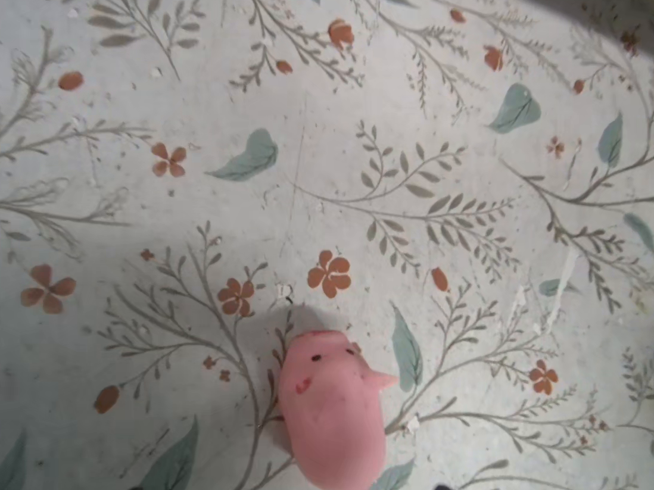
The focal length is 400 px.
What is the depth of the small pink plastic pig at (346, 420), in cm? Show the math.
True size ~ 3.1 cm
Opposite edges: (281, 410), (383, 426)
Apparent size = sqrt((383 - 281)**2 + (426 - 410)**2) = 103 px
Distance = focal length * true size / apparent size = 400 * 3.1 / 103 = 12.0 cm
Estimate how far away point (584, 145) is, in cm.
19.7
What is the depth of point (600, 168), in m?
0.198
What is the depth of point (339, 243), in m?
0.153
